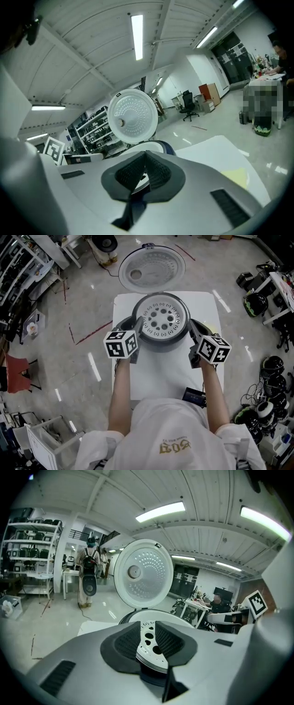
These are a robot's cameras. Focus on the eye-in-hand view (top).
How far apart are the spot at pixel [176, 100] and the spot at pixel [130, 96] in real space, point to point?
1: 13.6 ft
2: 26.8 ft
1
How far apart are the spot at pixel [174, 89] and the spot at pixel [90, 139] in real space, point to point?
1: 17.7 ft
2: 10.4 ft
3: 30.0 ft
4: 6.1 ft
1
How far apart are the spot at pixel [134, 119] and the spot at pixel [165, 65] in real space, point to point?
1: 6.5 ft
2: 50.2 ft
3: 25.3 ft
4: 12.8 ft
4
